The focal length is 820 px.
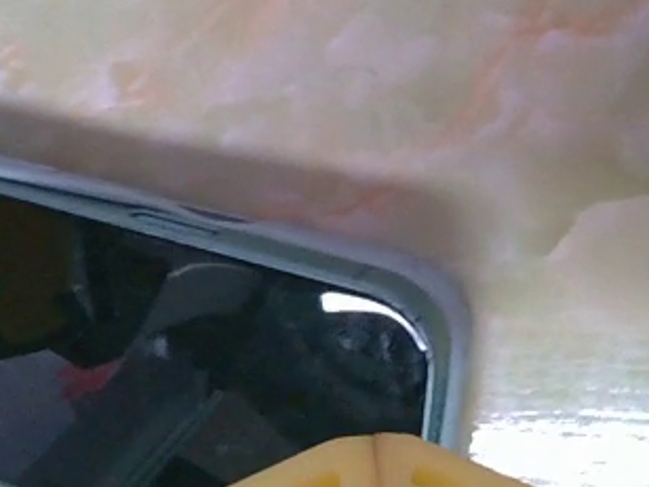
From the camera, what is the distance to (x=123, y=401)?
164mm

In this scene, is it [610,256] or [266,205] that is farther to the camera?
[266,205]

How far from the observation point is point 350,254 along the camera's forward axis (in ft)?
0.487

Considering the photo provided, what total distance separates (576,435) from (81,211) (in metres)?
0.096

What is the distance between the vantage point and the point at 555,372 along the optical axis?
14.0 centimetres

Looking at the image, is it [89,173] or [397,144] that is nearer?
[397,144]

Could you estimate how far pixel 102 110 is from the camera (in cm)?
16.6

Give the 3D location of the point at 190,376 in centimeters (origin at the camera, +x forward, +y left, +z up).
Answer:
(15.4, 2.4, -2.4)

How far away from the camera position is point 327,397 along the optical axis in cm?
14.2

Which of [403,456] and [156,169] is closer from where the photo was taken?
[403,456]

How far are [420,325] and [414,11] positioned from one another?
0.169ft

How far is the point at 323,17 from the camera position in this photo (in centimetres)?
14.1

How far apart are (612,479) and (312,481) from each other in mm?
77

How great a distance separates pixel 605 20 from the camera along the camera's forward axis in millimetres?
122

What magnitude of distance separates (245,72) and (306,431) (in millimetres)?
65

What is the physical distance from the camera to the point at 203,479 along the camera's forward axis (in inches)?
6.29

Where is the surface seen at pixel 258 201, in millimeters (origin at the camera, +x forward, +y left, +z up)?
(156, 12, 8)
